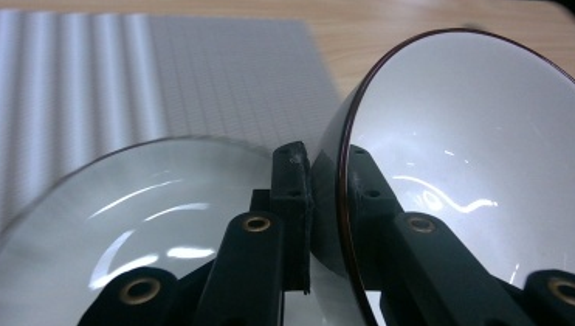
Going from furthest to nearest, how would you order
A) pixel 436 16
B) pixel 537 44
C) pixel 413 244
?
pixel 537 44, pixel 436 16, pixel 413 244

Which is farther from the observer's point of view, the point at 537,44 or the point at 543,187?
the point at 537,44

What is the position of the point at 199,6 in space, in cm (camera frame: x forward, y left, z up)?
(31.2, 8.2, 14.5)

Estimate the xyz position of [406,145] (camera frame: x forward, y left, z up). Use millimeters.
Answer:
(162, -57, 9)

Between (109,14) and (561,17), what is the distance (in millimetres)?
636

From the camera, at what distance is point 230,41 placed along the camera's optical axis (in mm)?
298

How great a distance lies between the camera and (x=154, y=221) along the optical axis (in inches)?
7.81

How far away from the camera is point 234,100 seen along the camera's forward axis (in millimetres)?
263

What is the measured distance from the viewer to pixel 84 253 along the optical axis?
180 millimetres

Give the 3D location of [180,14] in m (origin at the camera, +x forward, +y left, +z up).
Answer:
(0.300, 0.096, 0.133)

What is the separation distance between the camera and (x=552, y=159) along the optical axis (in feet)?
0.504

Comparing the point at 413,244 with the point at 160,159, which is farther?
the point at 160,159

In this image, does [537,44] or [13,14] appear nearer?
[13,14]

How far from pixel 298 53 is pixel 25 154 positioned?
22.4 centimetres

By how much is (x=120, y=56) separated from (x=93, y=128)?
0.069 m

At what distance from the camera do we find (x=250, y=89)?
27.4 centimetres

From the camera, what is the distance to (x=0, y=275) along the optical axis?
165 mm

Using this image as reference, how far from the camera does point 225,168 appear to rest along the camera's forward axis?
22.4 centimetres

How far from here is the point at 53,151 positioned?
0.205 meters

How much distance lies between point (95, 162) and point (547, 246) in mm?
225

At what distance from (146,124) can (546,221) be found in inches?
9.28

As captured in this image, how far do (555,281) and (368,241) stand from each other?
34 millimetres

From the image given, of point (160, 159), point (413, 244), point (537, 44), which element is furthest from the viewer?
point (537, 44)
